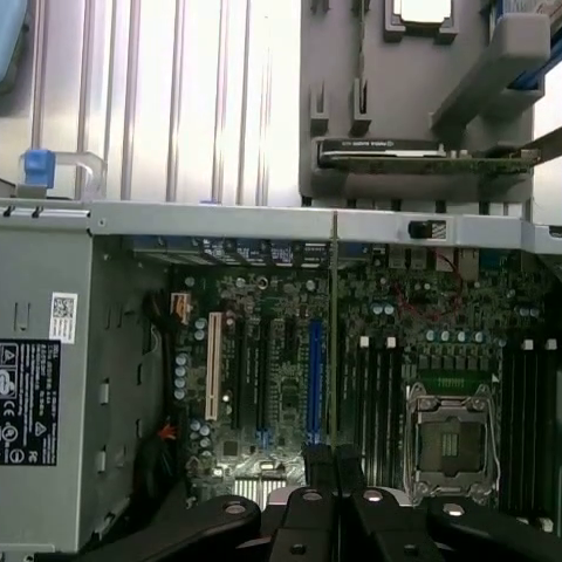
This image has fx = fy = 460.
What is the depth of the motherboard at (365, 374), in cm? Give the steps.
Physical span ≈ 27.5 cm
Edges: (173, 376), (503, 373)
Span in the image = √((503 − 173)² + (376 − 373)²) = 330 px
Depth = focal length × physical span / span in the image = 460 × 27.5 / 330 = 38.3 cm
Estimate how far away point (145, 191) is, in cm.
39.9
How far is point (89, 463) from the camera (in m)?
0.24
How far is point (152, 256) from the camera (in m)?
0.31
